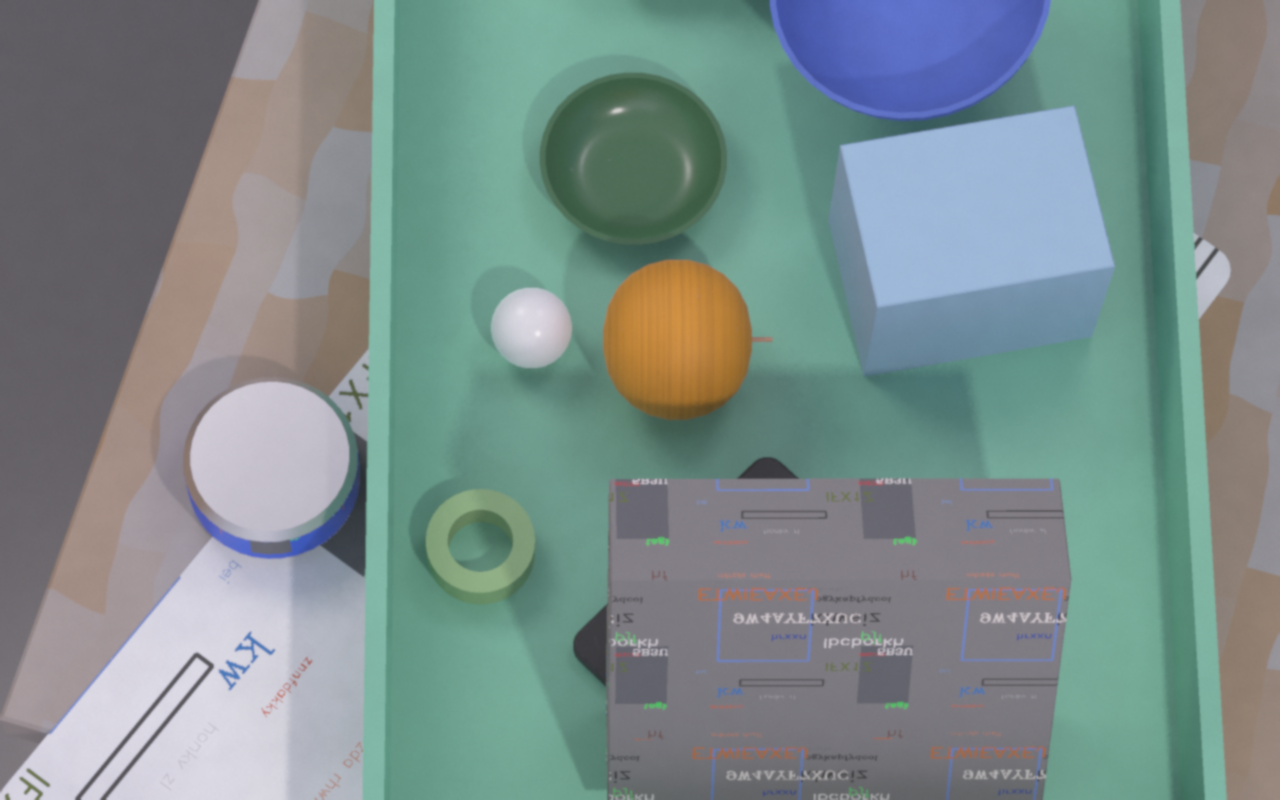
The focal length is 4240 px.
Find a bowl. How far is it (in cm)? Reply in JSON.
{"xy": [633, 158], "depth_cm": 214.8}
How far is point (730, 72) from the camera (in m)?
2.170
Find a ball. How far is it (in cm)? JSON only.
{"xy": [531, 328], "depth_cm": 207.8}
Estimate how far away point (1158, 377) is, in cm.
211.5
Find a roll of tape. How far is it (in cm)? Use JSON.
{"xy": [470, 513], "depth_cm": 206.8}
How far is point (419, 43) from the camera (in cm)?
217.2
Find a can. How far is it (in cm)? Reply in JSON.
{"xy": [271, 468], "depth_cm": 205.6}
